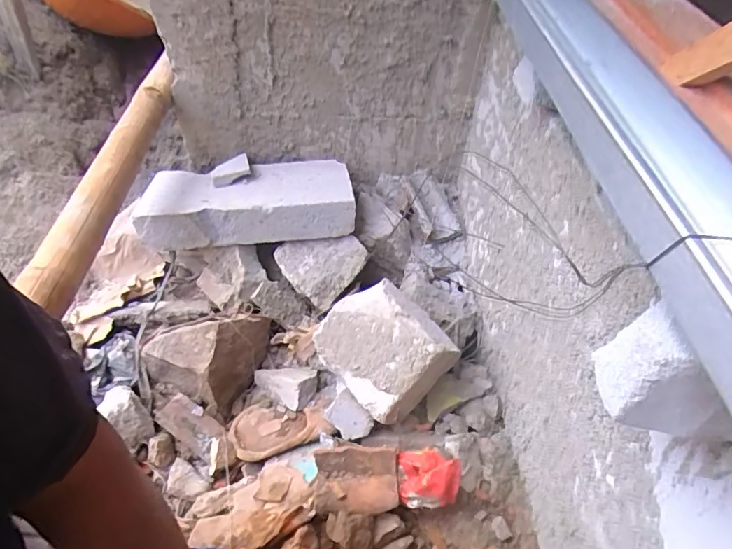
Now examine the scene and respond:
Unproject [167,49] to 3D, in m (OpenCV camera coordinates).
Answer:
(-0.320, -0.363, 0.766)

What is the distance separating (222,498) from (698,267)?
0.642 metres

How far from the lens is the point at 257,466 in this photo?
71.5cm

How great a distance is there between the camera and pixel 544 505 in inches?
22.96

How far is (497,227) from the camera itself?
29.94 inches

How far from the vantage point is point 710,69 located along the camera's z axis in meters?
0.341

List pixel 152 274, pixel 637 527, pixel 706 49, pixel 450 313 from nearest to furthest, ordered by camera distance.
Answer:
pixel 706 49 < pixel 637 527 < pixel 450 313 < pixel 152 274

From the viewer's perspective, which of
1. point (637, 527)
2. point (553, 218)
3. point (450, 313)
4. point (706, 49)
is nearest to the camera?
point (706, 49)

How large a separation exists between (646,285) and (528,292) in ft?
0.832

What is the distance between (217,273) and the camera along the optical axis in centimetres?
86.7

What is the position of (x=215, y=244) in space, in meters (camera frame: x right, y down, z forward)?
(-0.265, -0.052, 0.836)

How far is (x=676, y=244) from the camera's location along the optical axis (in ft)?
0.864

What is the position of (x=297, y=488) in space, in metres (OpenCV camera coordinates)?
(-0.095, 0.296, 0.657)

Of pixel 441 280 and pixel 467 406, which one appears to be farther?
pixel 441 280

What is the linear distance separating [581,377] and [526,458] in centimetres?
20.2

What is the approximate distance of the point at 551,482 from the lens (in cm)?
56.9

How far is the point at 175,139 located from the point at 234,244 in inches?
15.37

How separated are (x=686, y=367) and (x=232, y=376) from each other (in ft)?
2.140

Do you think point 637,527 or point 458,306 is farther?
point 458,306

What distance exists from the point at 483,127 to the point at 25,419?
30.17 inches

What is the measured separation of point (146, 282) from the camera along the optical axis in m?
0.887

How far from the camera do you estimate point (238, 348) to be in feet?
2.515

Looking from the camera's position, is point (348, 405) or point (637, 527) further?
point (348, 405)
